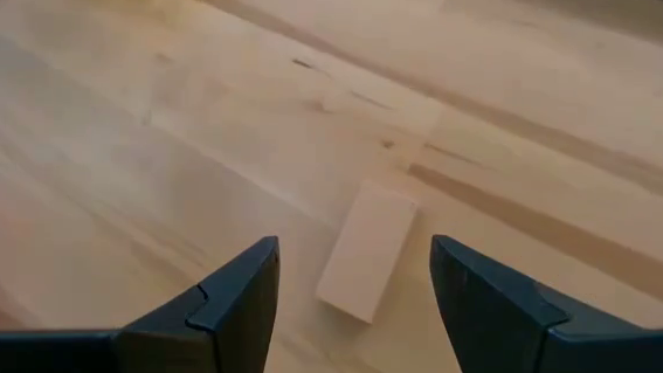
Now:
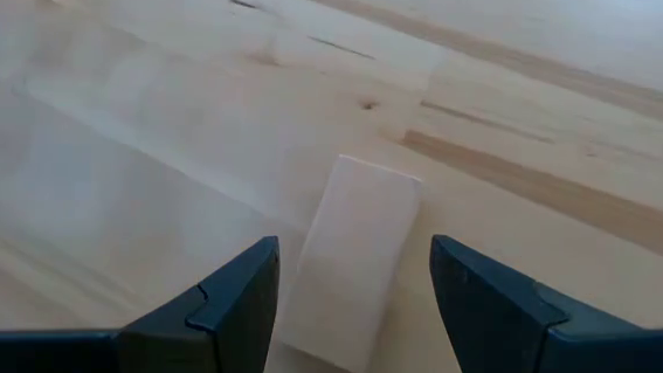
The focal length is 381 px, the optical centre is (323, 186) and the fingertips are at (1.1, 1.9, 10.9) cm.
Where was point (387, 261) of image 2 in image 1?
[391, 255]
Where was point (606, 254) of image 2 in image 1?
[546, 259]
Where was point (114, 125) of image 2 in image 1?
[210, 148]
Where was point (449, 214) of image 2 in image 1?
[438, 225]
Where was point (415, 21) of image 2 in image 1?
[425, 84]
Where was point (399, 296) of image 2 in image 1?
[399, 278]
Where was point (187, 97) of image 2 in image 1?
[261, 131]
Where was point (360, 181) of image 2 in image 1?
[376, 200]
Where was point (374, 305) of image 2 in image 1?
[381, 282]
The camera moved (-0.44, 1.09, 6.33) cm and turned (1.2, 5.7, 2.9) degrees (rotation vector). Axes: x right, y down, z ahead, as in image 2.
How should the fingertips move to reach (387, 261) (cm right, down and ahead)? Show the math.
In image 1: (391, 255)
Lens distortion: small
Corrected for the turn = (391, 255) rotated by (-1.2, -5.7, -2.9) degrees = (356, 260)
Shift in x = 356 − 387 = -31 px
Pixels from centre = 356 − 323 = 33 px
Depth = (focal length × move right − pixels from centre × move ahead) ÷ shift = (381 × (-0.44) − 33 × 6.33) ÷ (-31) = (-167.64 − 208.89) ÷ (-31) = -376.53 ÷ (-31) = 12.1 cm
Right of the camera = (x − centre x) × depth ÷ focal length = (387 − 323) × 12.1 ÷ 381 = 2.0 cm
Down from the camera = (y − centre y) × depth ÷ focal length = (261 − 186) × 12.1 ÷ 381 = 2.4 cm
Offset = (right, down, depth) − fingertips = (2.0, 2.4, 12.1) − (1.1, 1.9, 10.9) = (0.9, 0.5, 1.2) cm
Would the fingertips close on that exact spot? maybe
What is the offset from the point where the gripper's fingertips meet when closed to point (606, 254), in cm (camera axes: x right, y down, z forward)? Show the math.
In image 1: (546, 259)
Lens distortion: small
Corrected for the turn = (546, 259) rotated by (-1.2, -5.7, -2.9) degrees = (502, 253)
Shift in x = 502 − 606 = -104 px
Pixels from centre = 502 − 323 = 179 px
Depth = (focal length × move right − pixels from centre × move ahead) ÷ shift = (381 × (-0.44) − 179 × 6.33) ÷ (-104) = (-167.64 − 1133.07) ÷ (-104) = -1300.71 ÷ (-104) = 12.5 cm
Right of the camera = (x − centre x) × depth ÷ focal length = (606 − 323) × 12.5 ÷ 381 = 9.3 cm
Down from the camera = (y − centre y) × depth ÷ focal length = (254 − 186) × 12.5 ÷ 381 = 2.2 cm
Offset = (right, down, depth) − fingertips = (9.3, 2.2, 12.5) − (1.1, 1.9, 10.9) = (8.2, 0.3, 1.6) cm
Would the fingertips close on that exact spot? no
